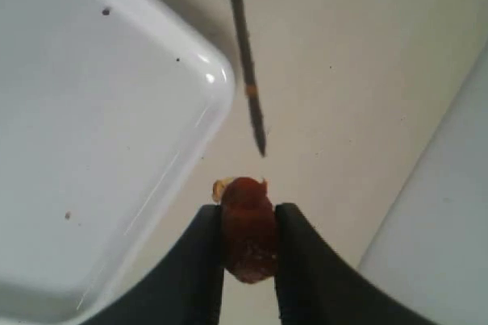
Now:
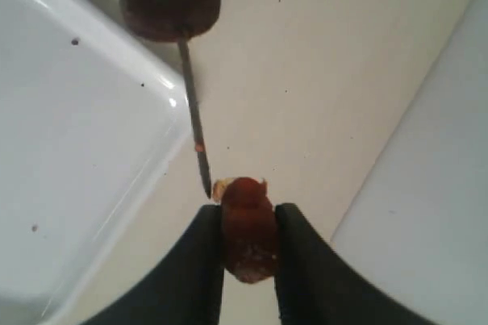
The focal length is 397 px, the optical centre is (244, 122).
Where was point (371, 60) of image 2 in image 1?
[423, 33]
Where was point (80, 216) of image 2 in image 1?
[114, 203]
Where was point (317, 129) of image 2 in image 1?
[364, 109]
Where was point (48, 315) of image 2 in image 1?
[84, 310]
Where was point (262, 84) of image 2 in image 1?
[305, 59]
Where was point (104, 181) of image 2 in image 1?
[139, 166]
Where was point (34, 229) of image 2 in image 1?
[67, 216]
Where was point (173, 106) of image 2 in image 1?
[211, 82]
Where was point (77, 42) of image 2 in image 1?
[108, 12]
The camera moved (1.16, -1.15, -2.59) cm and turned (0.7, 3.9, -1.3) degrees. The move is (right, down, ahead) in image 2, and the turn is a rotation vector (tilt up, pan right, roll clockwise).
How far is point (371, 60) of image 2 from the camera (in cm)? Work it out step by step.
Same point in image 1: (423, 33)
Lens distortion: small
Corrected for the turn = (423, 33) rotated by (-0.7, -3.9, 1.3) degrees = (393, 44)
Parallax in x = 393 - 371 = 22 px
Pixels from centre = 393 - 244 = 149 px
Depth = (focal length · move right - pixels from centre · move ahead) / parallax = (397 · 1.16 - 149 · (-2.59)) / 22 = (460.52 - (-385.91)) / 22 = 846.43 / 22 = 38.5 cm
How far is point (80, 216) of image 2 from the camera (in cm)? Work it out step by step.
Same point in image 1: (114, 203)
Lens distortion: small
Corrected for the turn = (114, 203) rotated by (-0.7, -3.9, 1.3) degrees = (81, 207)
Parallax in y = 207 - 216 = -9 px, too small to triangulate
Depth ≈ 26.2 cm
